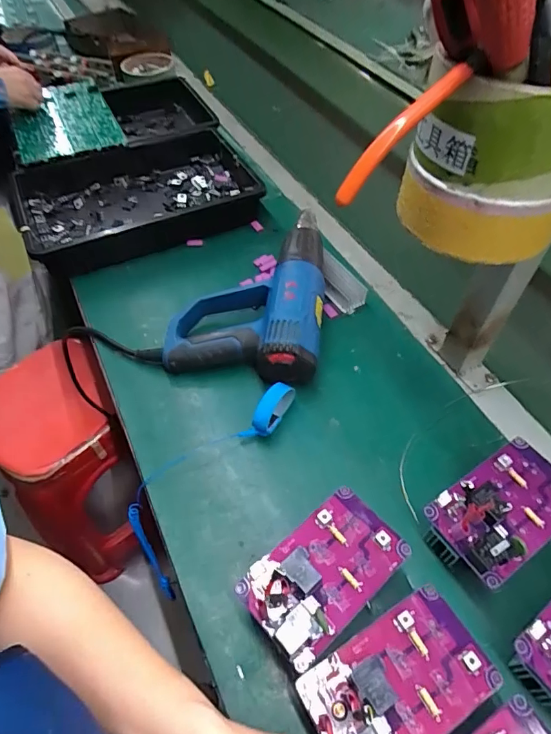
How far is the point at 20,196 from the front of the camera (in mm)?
738

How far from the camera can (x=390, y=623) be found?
1.232 feet

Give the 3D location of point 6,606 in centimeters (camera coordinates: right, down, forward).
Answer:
(-17.0, 15.2, 29.4)

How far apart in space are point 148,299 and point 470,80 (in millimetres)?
499

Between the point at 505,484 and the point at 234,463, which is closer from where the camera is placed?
the point at 505,484

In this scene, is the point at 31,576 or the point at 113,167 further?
the point at 113,167

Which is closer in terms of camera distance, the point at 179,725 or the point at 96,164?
the point at 179,725

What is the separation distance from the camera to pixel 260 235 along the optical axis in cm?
74.8

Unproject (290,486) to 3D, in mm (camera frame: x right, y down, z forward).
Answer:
(17, 131, 510)

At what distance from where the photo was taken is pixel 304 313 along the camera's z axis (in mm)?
550

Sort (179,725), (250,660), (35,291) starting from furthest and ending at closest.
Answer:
(35,291) → (250,660) → (179,725)

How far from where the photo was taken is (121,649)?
0.984 feet

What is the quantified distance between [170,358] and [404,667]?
403 millimetres

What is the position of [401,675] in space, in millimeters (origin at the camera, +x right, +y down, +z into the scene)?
(97, 237, 356)

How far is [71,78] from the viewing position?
88.5cm

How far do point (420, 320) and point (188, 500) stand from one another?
0.39 meters

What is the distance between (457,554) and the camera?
42.3 centimetres

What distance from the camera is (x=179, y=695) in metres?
0.29

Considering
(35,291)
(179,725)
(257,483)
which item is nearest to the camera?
(179,725)

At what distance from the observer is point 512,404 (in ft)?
1.80

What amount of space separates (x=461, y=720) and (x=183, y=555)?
263 mm

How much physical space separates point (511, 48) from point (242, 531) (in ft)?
1.43

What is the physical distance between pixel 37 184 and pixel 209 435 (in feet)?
1.77
